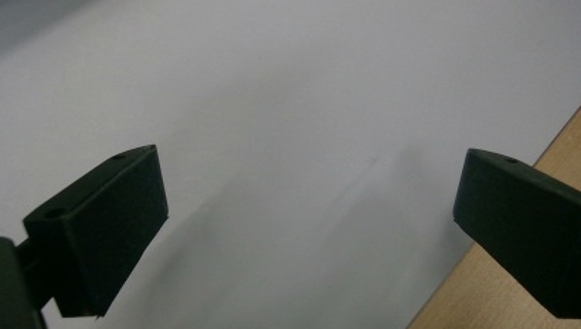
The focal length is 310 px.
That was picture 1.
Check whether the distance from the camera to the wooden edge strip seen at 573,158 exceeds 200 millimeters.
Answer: nope
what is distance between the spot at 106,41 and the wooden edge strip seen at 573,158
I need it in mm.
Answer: That's roughly 224 millimeters.
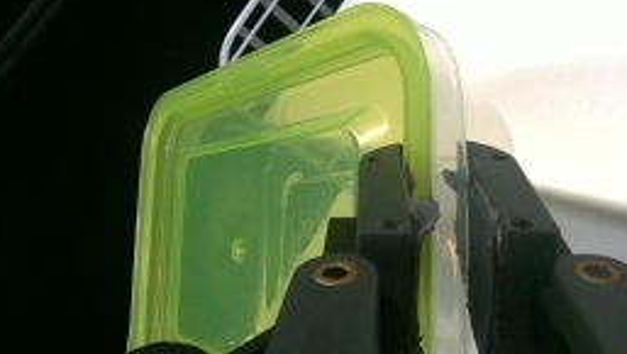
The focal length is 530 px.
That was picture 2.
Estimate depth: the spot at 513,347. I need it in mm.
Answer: Approximately 76 millimeters.
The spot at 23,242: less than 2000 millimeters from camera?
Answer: yep
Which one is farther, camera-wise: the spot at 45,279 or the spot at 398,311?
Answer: The spot at 45,279 is further.
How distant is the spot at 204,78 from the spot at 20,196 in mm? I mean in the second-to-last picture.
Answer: About 89 millimeters, straight-line.
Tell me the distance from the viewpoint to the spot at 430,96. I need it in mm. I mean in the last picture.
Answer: About 108 millimeters from the camera.
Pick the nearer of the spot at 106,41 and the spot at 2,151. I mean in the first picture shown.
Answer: the spot at 2,151
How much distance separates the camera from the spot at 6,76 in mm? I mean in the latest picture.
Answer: Roughly 1029 millimeters from the viewpoint.
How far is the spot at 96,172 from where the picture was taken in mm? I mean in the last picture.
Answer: It's 1130 millimeters away.
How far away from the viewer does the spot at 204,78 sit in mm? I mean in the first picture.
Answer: The depth is 143 millimeters.
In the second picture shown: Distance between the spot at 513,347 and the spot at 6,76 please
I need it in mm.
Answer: Best guess: 1133 millimeters.
